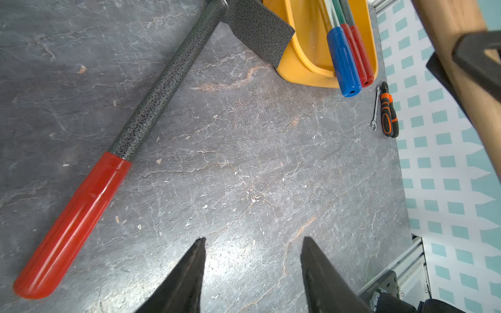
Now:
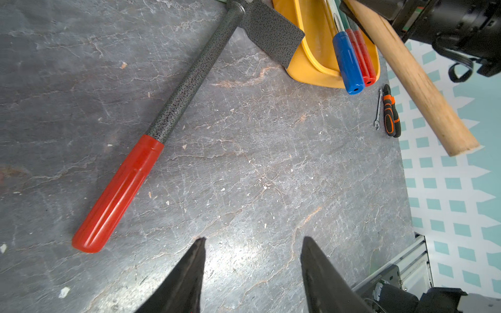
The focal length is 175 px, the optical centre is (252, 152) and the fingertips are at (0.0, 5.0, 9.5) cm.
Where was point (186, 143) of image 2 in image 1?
[161, 157]
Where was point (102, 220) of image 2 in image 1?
[51, 259]
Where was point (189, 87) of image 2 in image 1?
[161, 94]
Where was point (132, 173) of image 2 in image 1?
[90, 199]
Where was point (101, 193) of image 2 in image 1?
[53, 223]
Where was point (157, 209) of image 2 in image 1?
[126, 235]
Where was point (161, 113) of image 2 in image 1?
[127, 126]
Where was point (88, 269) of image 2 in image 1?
[41, 312]
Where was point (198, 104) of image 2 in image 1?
[175, 112]
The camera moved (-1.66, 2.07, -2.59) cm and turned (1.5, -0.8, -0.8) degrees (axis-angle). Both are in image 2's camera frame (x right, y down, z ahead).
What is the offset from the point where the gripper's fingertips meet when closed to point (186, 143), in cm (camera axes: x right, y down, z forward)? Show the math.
Same point in image 1: (161, 157)
Lens distortion: small
With the camera's turn undone = (161, 157) rotated by (-1.5, 0.8, 0.8) degrees = (164, 160)
Shift in x = 164 - 186 = -22 px
Pixels from centre = 164 - 252 = -88 px
Depth = (focal length * move right - pixels from centre * move ahead) / shift = (175 * (-1.66) - (-88) * (-2.59)) / (-22) = (-290.5 - 227.92) / (-22) = -518.42 / (-22) = 23.6 cm
Right of the camera = (x - centre x) * depth / focal length = (186 - 252) * 23.6 / 175 = -8.9 cm
Down from the camera = (y - centre y) * depth / focal length = (143 - 152) * 23.6 / 175 = -1.2 cm
Offset = (right, down, depth) - fingertips = (-8.9, -1.2, 23.6) - (0.0, 5.0, 9.5) = (-8.9, -6.2, 14.1) cm
Between the fingers? no
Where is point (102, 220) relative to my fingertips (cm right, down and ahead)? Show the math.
Same point in image 1: (51, 259)
Lens distortion: small
With the camera's turn undone = (51, 259) rotated by (-1.5, 0.8, 0.8) degrees = (52, 261)
Shift in x = 52 - 102 = -50 px
Pixels from centre = 52 - 252 = -200 px
Depth = (focal length * move right - pixels from centre * move ahead) / shift = (175 * (-1.66) - (-200) * (-2.59)) / (-50) = (-290.5 - 518) / (-50) = -808.5 / (-50) = 16.2 cm
Right of the camera ~ -13.9 cm
Down from the camera ~ 5.9 cm
Offset = (right, down, depth) - fingertips = (-13.9, 5.9, 16.2) - (0.0, 5.0, 9.5) = (-13.9, 0.9, 6.7) cm
Between the fingers? no
